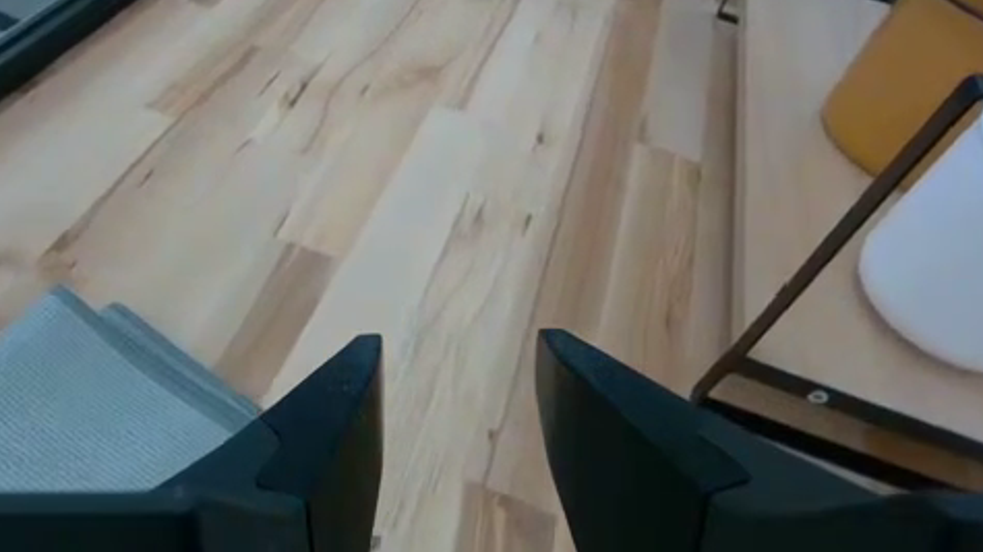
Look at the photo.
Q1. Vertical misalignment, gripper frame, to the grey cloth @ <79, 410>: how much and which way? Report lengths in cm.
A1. Down 9.1 cm

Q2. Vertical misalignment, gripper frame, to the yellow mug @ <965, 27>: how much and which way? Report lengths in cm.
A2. Up 4.5 cm

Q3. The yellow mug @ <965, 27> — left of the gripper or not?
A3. No

